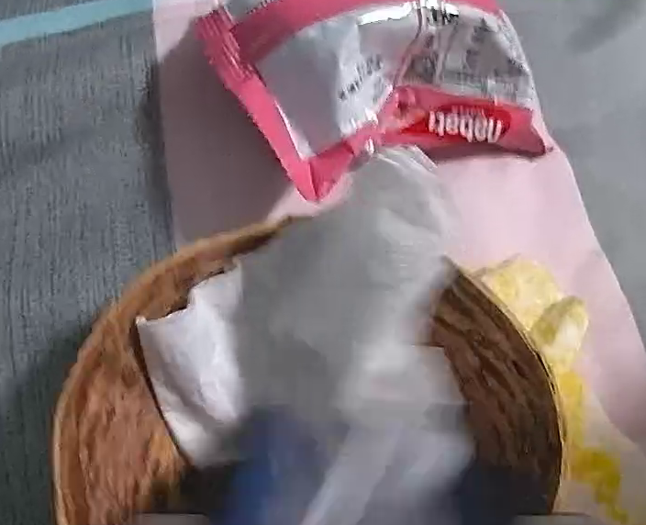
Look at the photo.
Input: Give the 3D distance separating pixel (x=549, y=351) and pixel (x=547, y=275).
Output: 2.5cm
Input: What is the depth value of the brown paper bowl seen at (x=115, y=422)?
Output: 10.7cm
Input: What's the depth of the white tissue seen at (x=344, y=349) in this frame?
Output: 10.8cm
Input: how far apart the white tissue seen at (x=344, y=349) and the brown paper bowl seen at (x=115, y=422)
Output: 4.9cm
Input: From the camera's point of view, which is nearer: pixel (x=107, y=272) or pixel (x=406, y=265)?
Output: Pixel (x=406, y=265)
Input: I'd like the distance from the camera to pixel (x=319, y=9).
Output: 13.7cm
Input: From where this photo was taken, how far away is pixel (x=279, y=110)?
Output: 13.9cm
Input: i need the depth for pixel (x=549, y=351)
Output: 14.4cm
